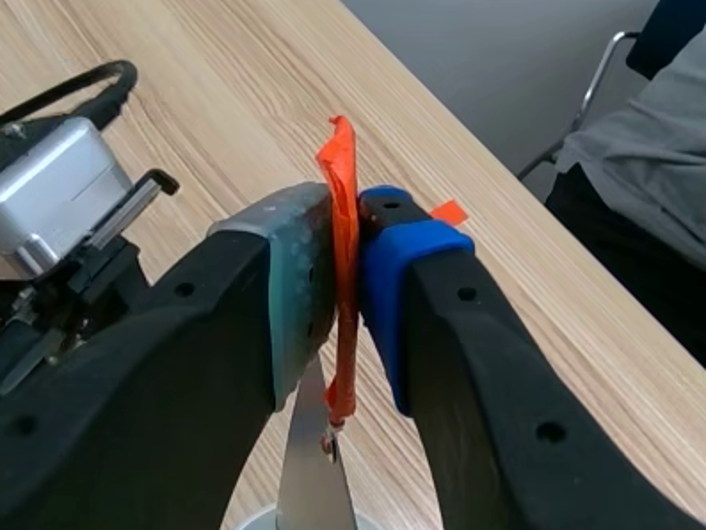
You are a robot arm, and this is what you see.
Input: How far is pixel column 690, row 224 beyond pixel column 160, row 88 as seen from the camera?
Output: Roughly 0.158m.
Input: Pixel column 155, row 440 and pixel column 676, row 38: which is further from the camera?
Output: Pixel column 676, row 38.
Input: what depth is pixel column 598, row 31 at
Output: Roughly 0.959m.
